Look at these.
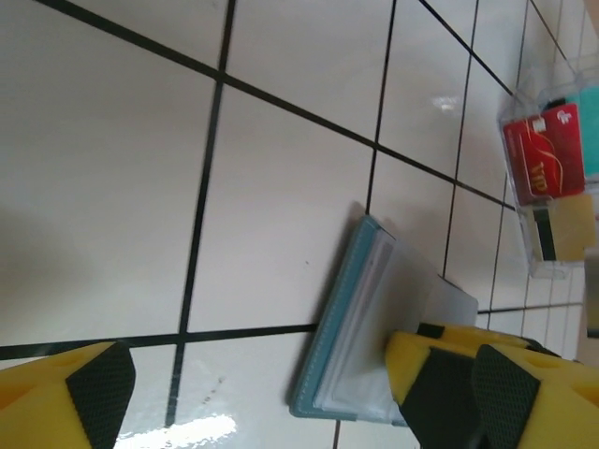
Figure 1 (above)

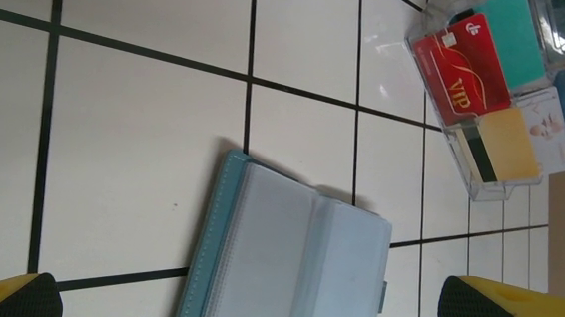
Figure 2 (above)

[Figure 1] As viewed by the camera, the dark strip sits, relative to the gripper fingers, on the right.
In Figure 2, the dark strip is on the left.
